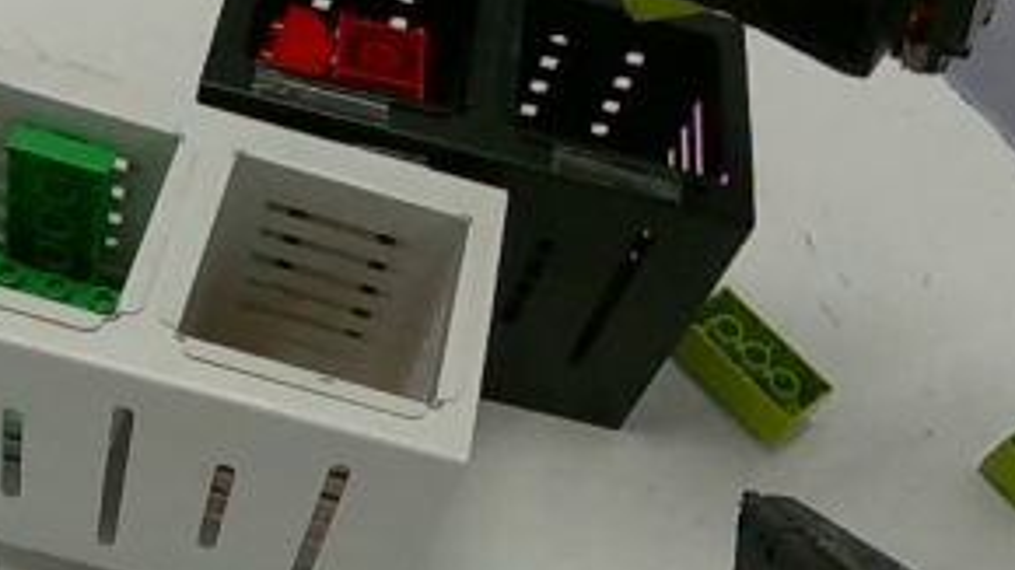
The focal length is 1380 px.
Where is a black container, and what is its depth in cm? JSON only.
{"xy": [488, 68], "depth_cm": 47.1}
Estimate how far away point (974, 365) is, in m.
0.629
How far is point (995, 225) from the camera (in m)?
0.690
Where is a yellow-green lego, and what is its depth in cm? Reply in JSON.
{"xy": [729, 354], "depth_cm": 57.2}
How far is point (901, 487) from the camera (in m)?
0.576
